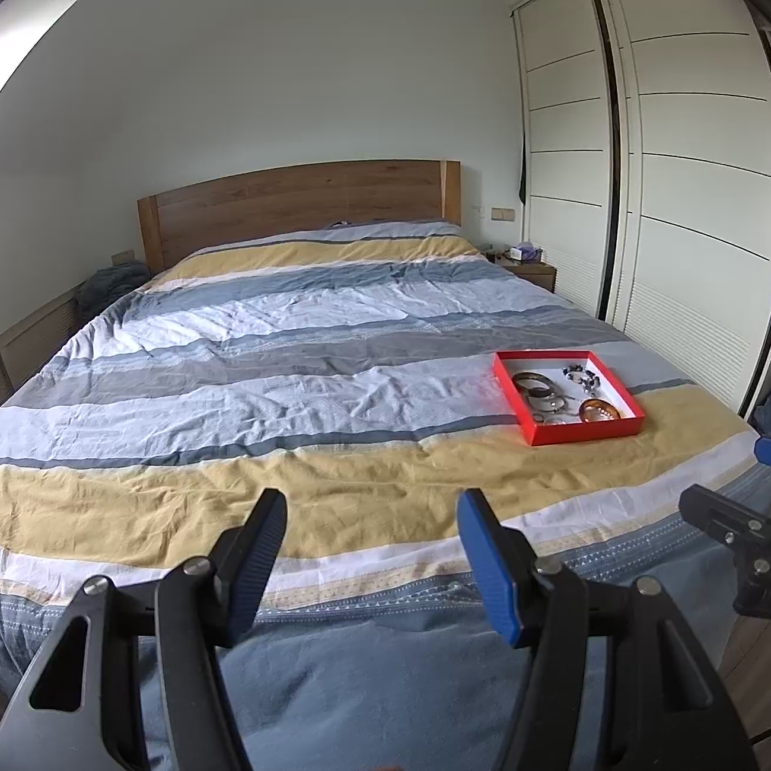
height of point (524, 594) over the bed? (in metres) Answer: 0.236 meters
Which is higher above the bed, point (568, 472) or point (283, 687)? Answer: point (283, 687)
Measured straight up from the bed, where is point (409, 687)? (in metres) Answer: 0.052 meters
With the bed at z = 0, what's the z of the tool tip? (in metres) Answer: 0.212 meters
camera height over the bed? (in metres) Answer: 0.312 meters
